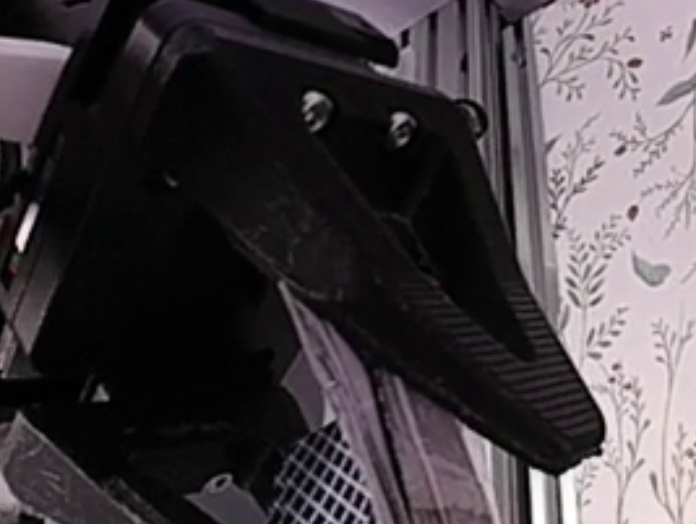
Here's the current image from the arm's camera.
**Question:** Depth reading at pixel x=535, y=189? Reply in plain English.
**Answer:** The range from the camera to pixel x=535, y=189 is 20.1 inches.

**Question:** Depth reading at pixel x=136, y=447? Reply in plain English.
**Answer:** The range from the camera to pixel x=136, y=447 is 6.2 inches.

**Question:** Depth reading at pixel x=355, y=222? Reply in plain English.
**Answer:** The range from the camera to pixel x=355, y=222 is 4.7 inches.

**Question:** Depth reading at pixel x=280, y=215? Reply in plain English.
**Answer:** The range from the camera to pixel x=280, y=215 is 4.8 inches.

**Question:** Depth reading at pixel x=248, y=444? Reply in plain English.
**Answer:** The range from the camera to pixel x=248, y=444 is 6.9 inches.

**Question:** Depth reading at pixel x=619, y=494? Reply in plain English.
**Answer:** The range from the camera to pixel x=619, y=494 is 15.1 inches.

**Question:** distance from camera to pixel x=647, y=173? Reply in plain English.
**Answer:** The distance from the camera to pixel x=647, y=173 comes out to 17.8 inches.

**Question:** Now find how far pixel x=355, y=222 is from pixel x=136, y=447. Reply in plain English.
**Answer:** The distance from pixel x=136, y=447 to pixel x=355, y=222 is 2.7 inches.

